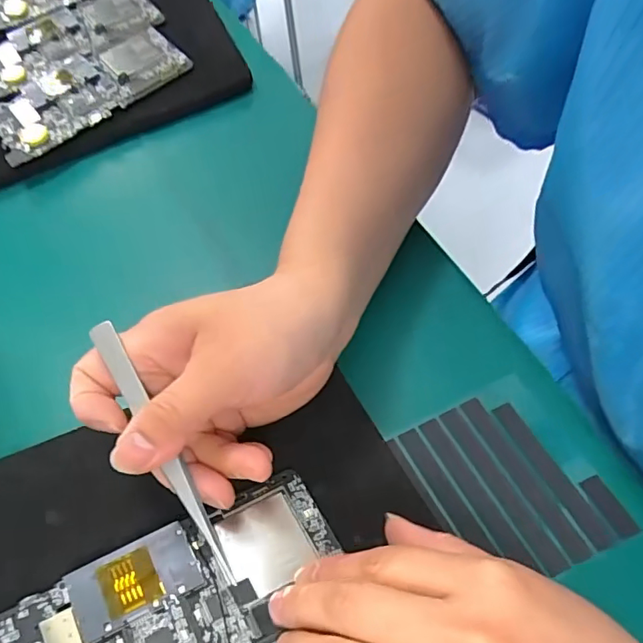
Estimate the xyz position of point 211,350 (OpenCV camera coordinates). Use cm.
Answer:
(-4.5, 1.3, 20.7)

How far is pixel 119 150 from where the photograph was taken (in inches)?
16.17

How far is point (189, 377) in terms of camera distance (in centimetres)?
20.6

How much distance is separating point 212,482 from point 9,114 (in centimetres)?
35.2

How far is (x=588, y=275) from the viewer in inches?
10.44

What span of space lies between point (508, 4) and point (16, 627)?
357mm

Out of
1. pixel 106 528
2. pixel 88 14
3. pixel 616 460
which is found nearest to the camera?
pixel 106 528

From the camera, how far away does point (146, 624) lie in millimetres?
199

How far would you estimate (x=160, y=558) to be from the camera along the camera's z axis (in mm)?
214

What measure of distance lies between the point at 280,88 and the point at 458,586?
1.257 ft

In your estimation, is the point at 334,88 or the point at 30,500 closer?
the point at 30,500

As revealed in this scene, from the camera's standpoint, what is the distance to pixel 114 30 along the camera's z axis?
47.0cm

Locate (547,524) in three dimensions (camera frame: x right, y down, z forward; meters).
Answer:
(0.104, 0.097, 0.244)

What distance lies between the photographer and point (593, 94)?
0.797 feet

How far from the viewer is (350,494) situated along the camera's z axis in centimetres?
24.7

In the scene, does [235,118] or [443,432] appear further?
[235,118]

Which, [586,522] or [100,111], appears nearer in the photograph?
[586,522]

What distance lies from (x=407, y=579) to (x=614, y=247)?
0.542 feet

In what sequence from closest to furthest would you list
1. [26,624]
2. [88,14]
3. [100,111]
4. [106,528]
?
[26,624] < [106,528] < [100,111] < [88,14]

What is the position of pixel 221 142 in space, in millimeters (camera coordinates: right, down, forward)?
(-82, -131, 436)

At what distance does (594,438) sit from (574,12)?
0.187m

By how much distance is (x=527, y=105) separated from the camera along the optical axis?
0.325 meters

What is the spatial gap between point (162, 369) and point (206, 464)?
45mm
